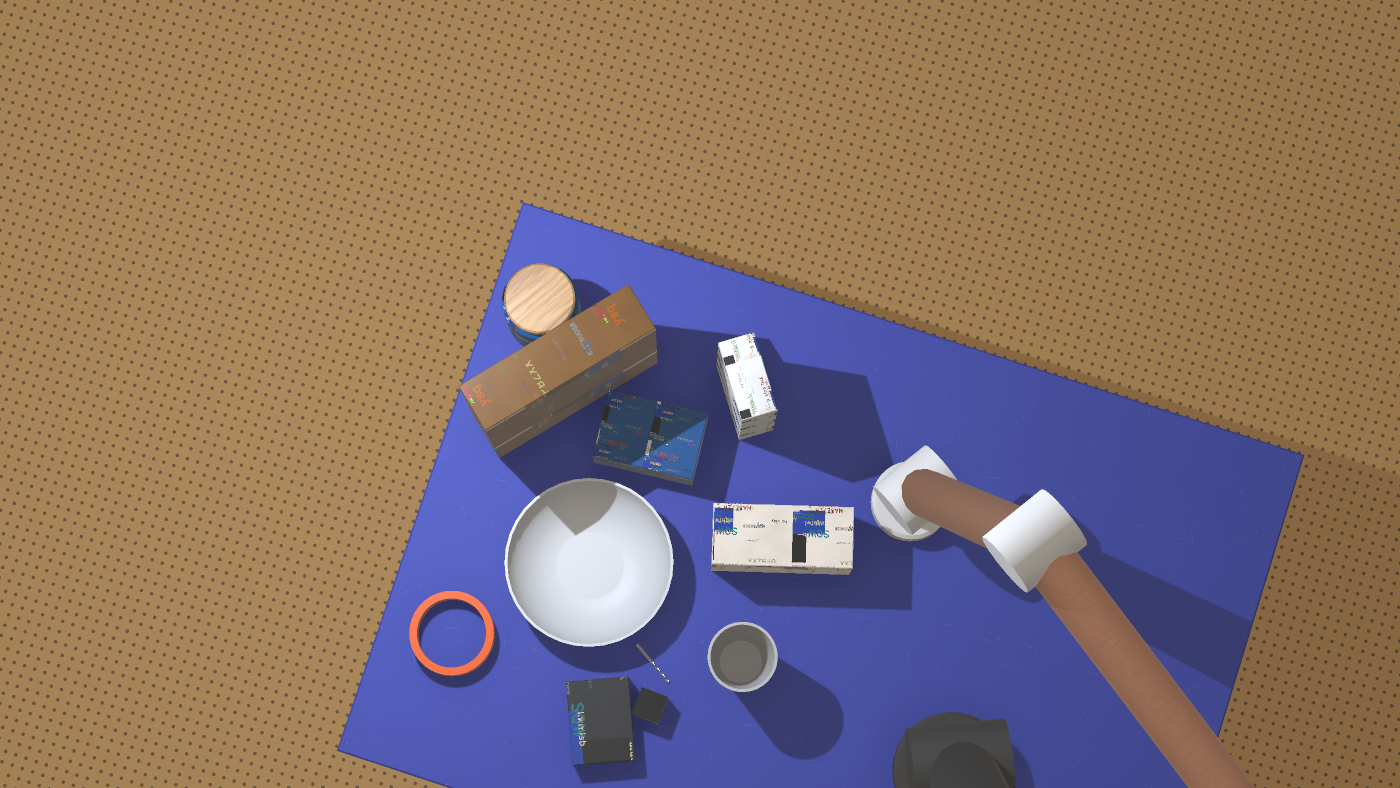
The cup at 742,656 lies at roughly 362 cm from the camera.
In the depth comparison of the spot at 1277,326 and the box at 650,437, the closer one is the box at 650,437.
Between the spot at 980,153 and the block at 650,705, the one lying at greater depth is the spot at 980,153.
